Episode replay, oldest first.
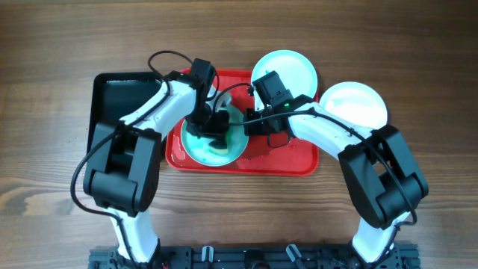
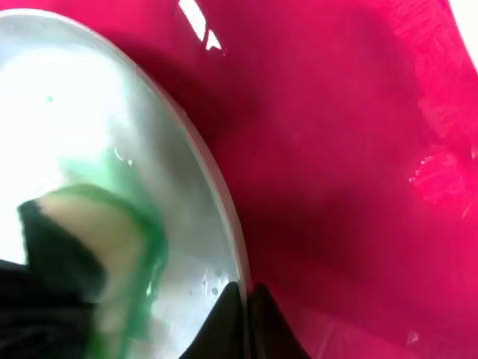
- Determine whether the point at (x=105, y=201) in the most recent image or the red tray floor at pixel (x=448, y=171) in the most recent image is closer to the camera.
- the red tray floor at pixel (x=448, y=171) in the most recent image
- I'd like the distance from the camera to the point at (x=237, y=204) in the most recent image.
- ~10.5 cm
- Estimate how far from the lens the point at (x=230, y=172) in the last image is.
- ~10.5 cm
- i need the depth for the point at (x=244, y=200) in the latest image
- ~10.4 cm
